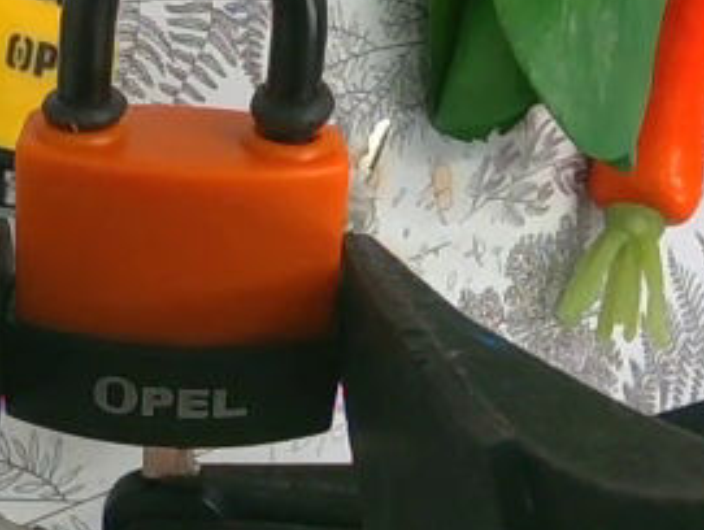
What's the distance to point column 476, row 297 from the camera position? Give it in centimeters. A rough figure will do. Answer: 39 centimeters
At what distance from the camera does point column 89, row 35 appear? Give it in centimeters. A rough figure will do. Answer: 12 centimeters
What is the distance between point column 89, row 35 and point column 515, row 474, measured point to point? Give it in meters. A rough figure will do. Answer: 0.07 meters
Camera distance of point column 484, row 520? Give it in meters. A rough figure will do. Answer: 0.08 meters
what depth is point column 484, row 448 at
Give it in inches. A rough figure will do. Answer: 3 inches
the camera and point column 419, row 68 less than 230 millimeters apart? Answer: no
